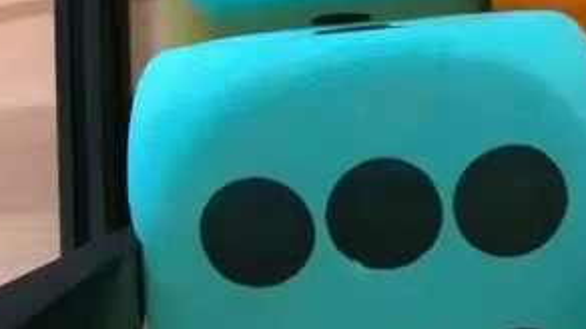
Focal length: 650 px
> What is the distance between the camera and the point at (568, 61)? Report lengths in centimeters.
around 9.5 centimeters
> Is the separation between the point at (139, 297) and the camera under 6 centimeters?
no
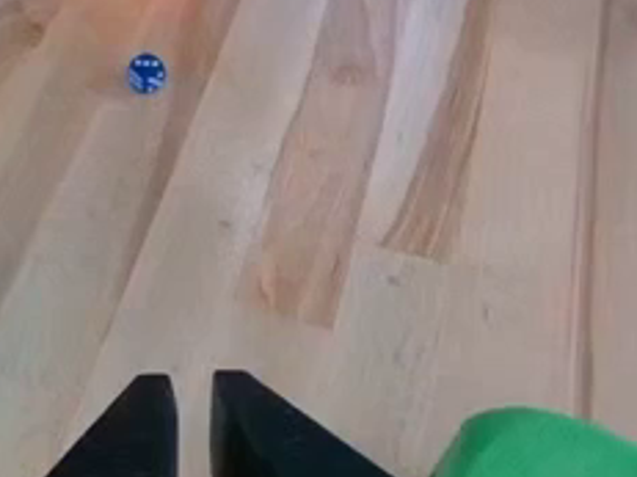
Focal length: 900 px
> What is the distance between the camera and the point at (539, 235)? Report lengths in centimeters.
around 42.5 centimeters
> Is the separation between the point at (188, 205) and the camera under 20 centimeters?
no
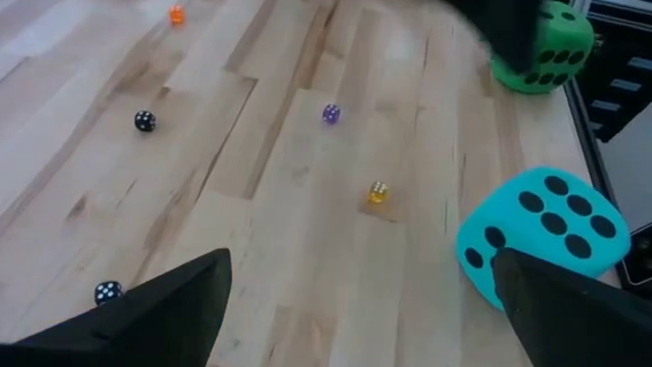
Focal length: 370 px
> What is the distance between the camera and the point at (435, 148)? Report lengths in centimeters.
around 37.6 centimeters
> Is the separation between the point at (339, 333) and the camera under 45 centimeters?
yes
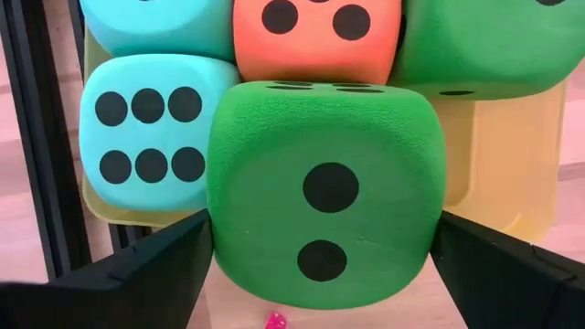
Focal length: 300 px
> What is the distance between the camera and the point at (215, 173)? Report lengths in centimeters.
around 9.8 centimeters
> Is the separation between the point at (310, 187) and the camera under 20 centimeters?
yes
